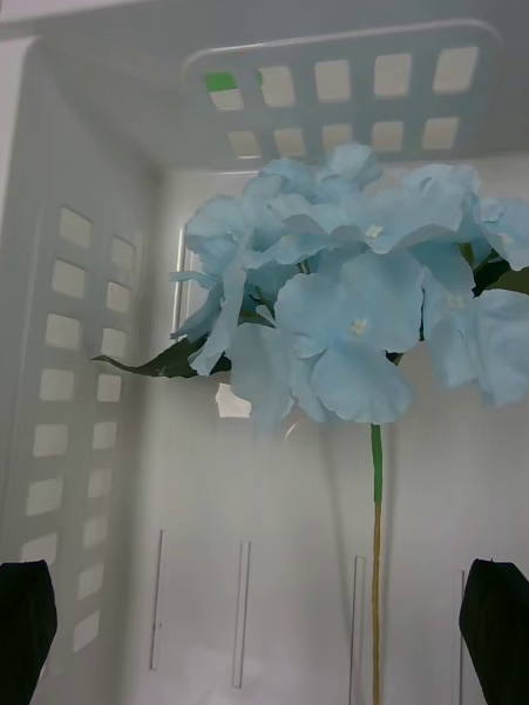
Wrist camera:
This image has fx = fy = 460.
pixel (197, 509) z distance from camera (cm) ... 25.7
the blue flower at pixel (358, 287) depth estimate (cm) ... 15.2
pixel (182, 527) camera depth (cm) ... 25.8
